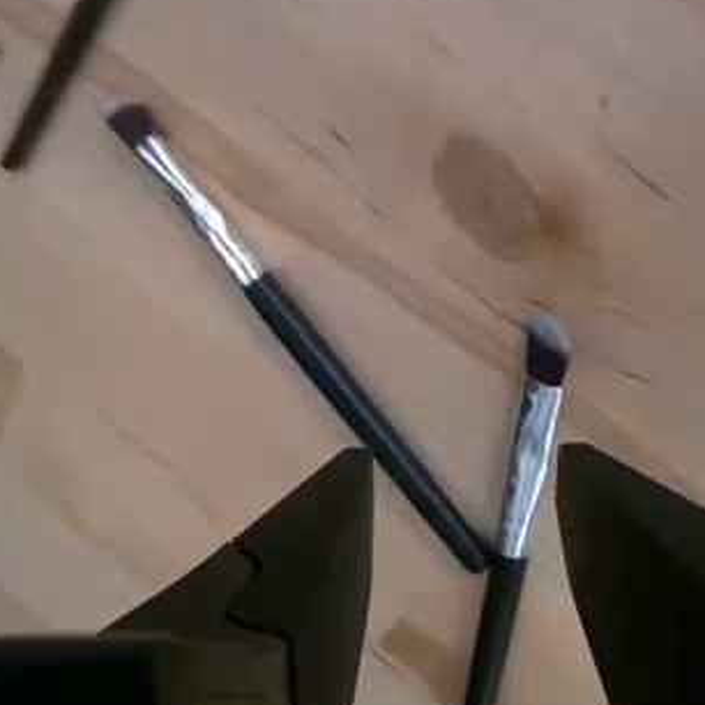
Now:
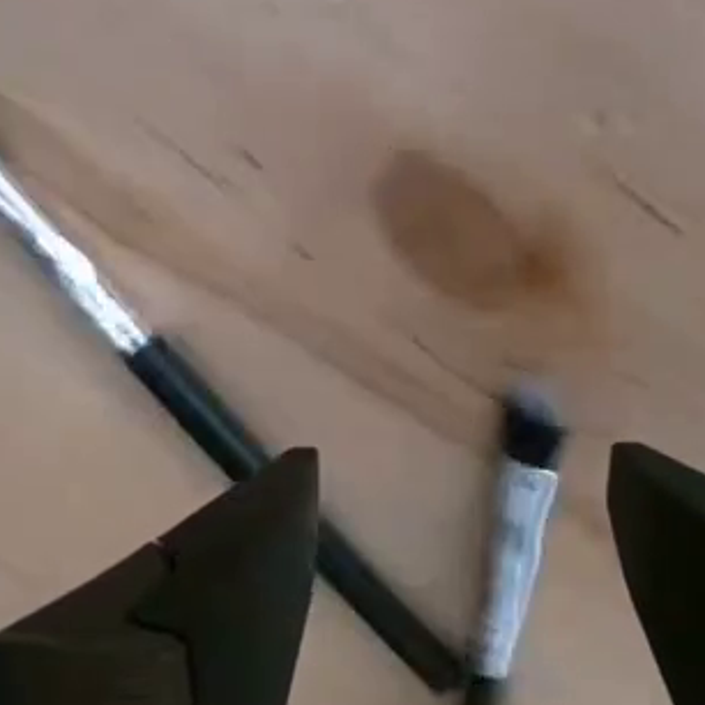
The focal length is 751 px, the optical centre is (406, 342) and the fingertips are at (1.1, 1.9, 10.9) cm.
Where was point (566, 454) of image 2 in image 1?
[573, 374]
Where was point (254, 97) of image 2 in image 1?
[346, 92]
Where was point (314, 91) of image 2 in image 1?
[390, 87]
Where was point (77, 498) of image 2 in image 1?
[208, 403]
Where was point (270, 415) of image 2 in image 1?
[348, 337]
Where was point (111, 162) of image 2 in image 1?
[243, 142]
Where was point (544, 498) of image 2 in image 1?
[552, 412]
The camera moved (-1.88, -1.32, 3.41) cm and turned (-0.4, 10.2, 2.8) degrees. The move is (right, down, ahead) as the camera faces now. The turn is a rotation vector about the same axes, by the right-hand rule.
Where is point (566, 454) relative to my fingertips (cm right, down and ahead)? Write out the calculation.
Same point in image 1: (573, 374)
Lens distortion: small
Without the rotation = (573, 374) rotated by (0.4, -10.2, -2.8) degrees = (438, 363)
Shift in x = 438 - 566 = -128 px
Pixels from centre = 438 - 406 = 32 px
Depth = (focal length * move right - pixels from centre * move ahead) / shift = (751 * (-1.88) - 32 * 3.41) / (-128) = (-1411.88 - 109.12) / (-128) = -1521 / (-128) = 11.9 cm
Right of the camera = (x - centre x) * depth / focal length = (566 - 406) * 11.9 / 751 = 2.5 cm
Down from the camera = (y - centre y) * depth / focal length = (454 - 342) * 11.9 / 751 = 1.8 cm
Offset = (right, down, depth) - fingertips = (2.5, 1.8, 11.9) - (1.1, 1.9, 10.9) = (1.4, -0.1, 1.0) cm
Between the fingers? maybe
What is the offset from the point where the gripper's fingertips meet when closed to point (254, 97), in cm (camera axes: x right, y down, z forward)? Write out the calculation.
Same point in image 1: (346, 92)
Lens distortion: small
Without the rotation = (346, 92) rotated by (0.4, -10.2, -2.8) degrees = (195, 85)
Shift in x = 195 - 254 = -59 px
Pixels from centre = 195 - 406 = -211 px
Depth = (focal length * move right - pixels from centre * move ahead) / shift = (751 * (-1.88) - (-211) * 3.41) / (-59) = (-1411.88 - (-719.51)) / (-59) = -692.37 / (-59) = 11.7 cm
Right of the camera = (x - centre x) * depth / focal length = (254 - 406) * 11.7 / 751 = -2.4 cm
Down from the camera = (y - centre y) * depth / focal length = (97 - 342) * 11.7 / 751 = -3.8 cm
Offset = (right, down, depth) - fingertips = (-2.4, -3.8, 11.7) - (1.1, 1.9, 10.9) = (-3.5, -5.7, 0.8) cm
Between the fingers? no
